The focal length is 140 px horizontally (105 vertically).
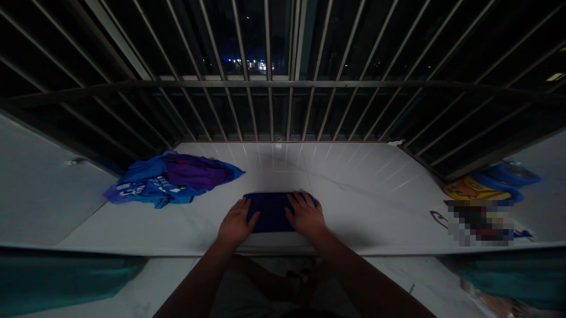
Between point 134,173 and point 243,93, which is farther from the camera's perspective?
point 243,93

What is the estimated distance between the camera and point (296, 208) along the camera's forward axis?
47.7 centimetres

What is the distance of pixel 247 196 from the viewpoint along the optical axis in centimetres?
55.8

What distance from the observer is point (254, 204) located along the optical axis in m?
0.523

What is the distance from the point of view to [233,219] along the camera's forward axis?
0.438 m

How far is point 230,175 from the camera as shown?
65.3cm

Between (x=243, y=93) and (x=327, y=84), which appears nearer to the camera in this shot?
(x=327, y=84)

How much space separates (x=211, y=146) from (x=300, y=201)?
80.6cm

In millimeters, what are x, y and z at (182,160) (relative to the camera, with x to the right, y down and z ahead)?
(-426, 32, 608)

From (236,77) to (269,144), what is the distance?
1.698 feet

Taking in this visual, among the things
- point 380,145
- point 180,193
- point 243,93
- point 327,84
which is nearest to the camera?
point 180,193

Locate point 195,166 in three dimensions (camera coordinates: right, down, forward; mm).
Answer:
(-363, 69, 599)

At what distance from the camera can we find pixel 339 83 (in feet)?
2.003

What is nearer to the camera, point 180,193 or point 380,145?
point 180,193

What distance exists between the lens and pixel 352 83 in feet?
2.007

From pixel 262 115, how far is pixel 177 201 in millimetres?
749

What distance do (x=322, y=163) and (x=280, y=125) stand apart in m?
0.493

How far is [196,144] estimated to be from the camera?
38.73 inches

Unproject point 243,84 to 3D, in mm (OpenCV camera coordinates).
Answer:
(-159, -411, 610)

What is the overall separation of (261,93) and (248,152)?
518 millimetres

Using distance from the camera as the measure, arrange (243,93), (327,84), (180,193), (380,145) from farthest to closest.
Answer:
(380,145) → (243,93) → (327,84) → (180,193)

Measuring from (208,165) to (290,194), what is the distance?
1.320ft

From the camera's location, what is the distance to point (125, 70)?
0.548 metres
